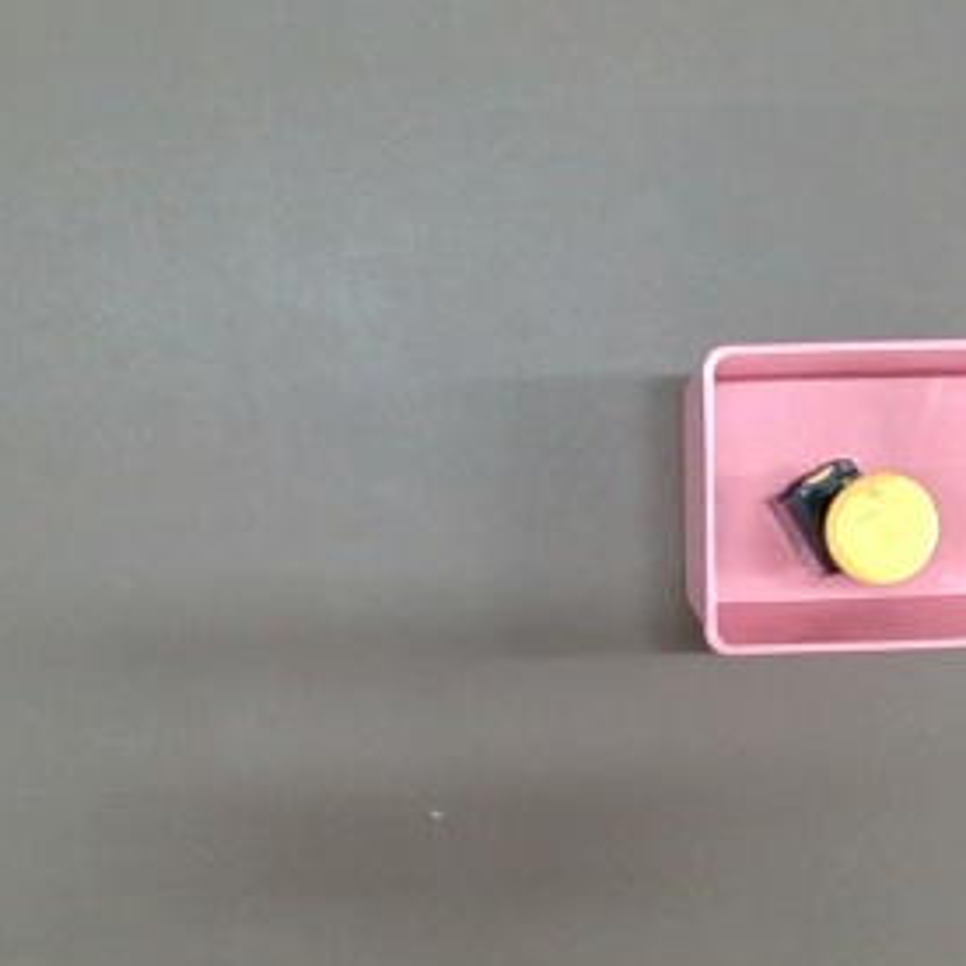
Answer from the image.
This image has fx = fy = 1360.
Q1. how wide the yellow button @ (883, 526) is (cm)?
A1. My estimate is 4.1 centimeters.

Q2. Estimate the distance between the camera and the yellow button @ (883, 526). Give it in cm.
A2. 46.9 centimeters, roughly.

